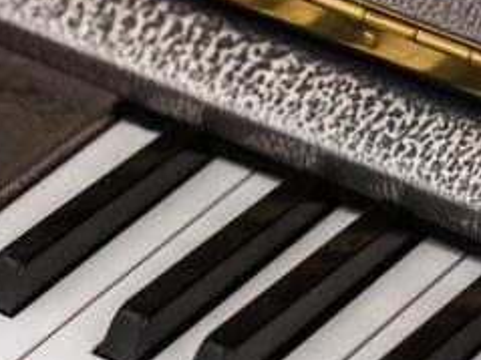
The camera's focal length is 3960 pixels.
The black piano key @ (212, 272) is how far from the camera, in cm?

It's about 104.8 centimetres away.

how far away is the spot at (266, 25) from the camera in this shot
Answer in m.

1.097 metres from the camera.

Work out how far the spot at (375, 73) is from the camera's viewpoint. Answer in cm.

The depth is 107.6 centimetres.

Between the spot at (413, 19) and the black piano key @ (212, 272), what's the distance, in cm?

That's roughly 8.5 centimetres.

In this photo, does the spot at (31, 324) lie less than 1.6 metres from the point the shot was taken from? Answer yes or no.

yes

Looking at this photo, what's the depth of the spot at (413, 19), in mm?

Maybe 1044 millimetres.

